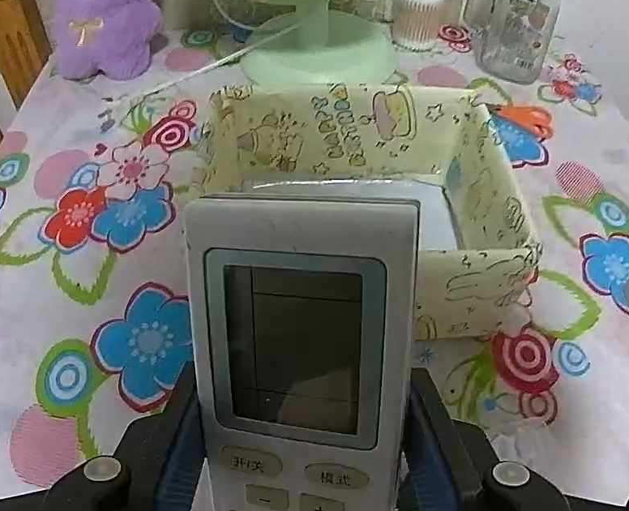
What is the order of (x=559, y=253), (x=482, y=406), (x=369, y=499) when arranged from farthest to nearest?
(x=559, y=253) > (x=482, y=406) > (x=369, y=499)

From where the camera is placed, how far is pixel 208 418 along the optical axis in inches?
4.05

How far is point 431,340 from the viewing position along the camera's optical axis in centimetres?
33.3

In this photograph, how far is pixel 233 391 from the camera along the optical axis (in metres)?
0.099

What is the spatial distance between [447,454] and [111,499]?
0.196ft

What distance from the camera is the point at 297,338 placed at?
93 millimetres

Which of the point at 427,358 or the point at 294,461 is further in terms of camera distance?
the point at 427,358

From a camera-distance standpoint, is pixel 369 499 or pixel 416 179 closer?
pixel 369 499

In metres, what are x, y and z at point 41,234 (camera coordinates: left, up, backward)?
(0.235, 0.017, -0.384)

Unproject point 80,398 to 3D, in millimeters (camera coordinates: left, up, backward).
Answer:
(158, -98, -301)

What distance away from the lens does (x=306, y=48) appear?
50.3cm

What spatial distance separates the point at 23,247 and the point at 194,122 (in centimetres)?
20.4

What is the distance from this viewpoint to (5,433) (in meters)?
0.281

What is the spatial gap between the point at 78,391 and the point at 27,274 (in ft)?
0.392

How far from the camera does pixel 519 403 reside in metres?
0.303

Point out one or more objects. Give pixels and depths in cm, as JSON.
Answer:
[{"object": "grey air-conditioner remote", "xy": [297, 377], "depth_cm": 9.5}]

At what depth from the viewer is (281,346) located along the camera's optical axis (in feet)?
0.308

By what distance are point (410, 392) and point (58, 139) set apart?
1.563 ft
